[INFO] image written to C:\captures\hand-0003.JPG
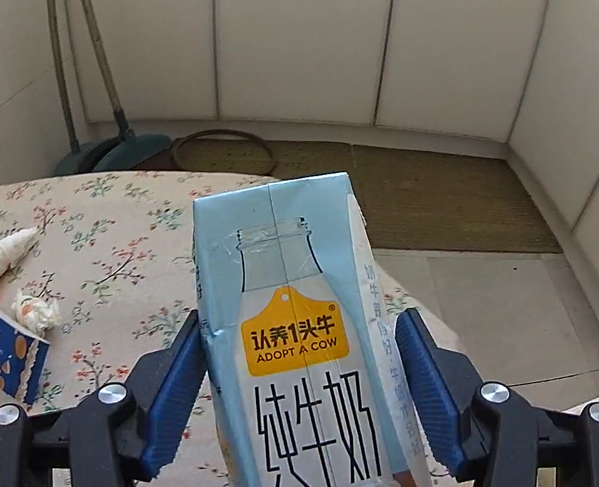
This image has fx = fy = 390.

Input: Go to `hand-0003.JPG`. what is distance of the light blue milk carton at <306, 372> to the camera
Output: 3.8 inches
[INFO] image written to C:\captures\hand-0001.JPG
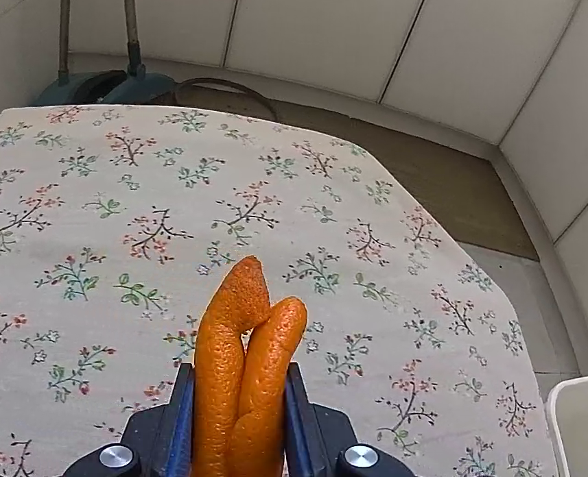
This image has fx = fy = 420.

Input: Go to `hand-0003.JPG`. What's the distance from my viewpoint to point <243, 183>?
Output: 17.3 inches
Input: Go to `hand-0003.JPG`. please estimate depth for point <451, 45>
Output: 30.8 inches
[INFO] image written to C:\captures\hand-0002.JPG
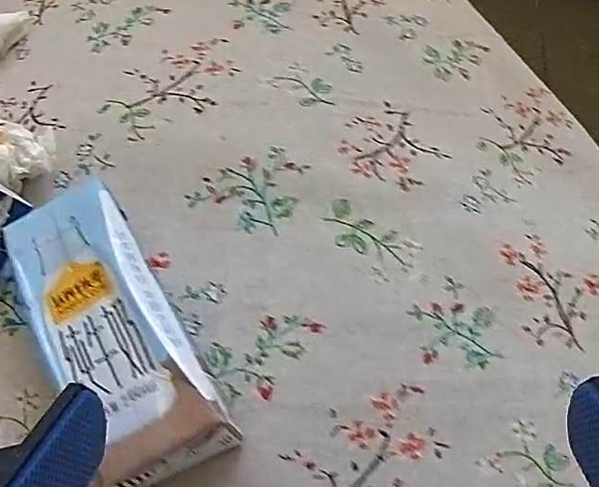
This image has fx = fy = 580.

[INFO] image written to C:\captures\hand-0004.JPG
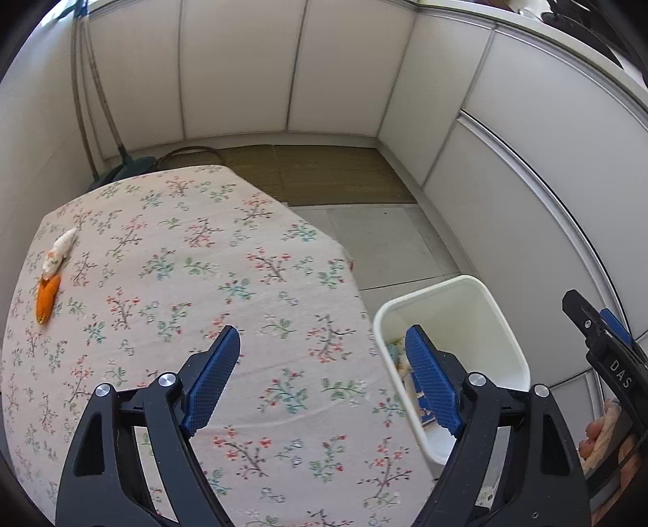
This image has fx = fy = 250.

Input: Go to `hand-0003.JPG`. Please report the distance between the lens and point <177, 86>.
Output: 34.5 inches
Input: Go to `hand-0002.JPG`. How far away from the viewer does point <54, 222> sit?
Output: 8.7 inches
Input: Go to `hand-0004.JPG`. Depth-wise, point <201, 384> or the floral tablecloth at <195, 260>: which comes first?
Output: point <201, 384>
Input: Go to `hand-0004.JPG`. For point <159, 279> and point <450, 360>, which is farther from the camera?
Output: point <159, 279>
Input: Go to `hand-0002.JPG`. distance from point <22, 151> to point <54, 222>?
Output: 2.2 inches
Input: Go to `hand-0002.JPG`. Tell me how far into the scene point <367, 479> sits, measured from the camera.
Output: 7.9 inches
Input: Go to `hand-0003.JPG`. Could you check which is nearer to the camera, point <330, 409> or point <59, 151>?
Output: point <330, 409>
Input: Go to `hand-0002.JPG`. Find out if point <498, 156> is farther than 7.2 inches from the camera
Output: yes
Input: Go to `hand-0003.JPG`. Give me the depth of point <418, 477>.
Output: 3.3 inches
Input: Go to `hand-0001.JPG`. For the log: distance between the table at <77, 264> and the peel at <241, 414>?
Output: 10.2 inches
